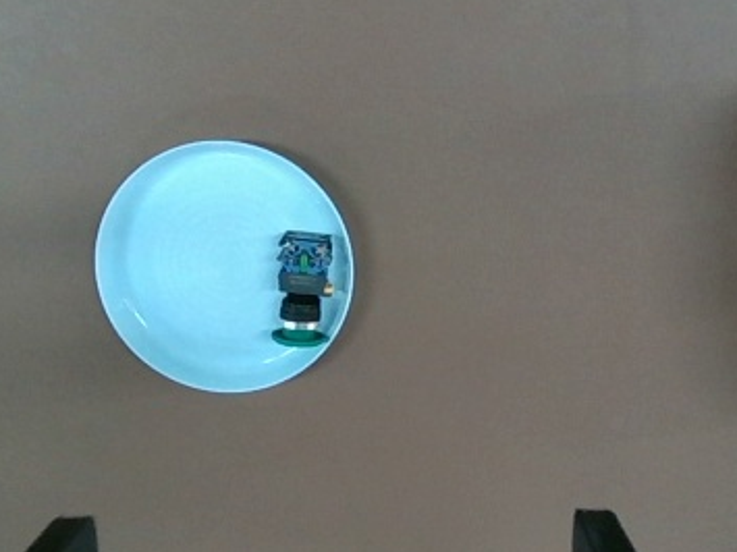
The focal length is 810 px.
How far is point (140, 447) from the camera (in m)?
0.613
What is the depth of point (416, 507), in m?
0.615
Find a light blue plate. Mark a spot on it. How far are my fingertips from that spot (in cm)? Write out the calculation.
Where the fingertips would meet: at (340, 526), depth ~ 16.4 cm
Light blue plate: at (192, 229), depth ~ 57.6 cm
Ahead = object depth - fingertip depth = 57.6 - 16.4 = 41.2 cm
Right of the fingertips ~ -13.2 cm
Down from the fingertips ~ -5.8 cm
Total distance = sqrt(ahead**2 + right**2 + down**2) = sqrt(41.2**2 + (-13.2)**2 + (-5.8)**2) = 43.6 cm
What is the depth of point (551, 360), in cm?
59.0
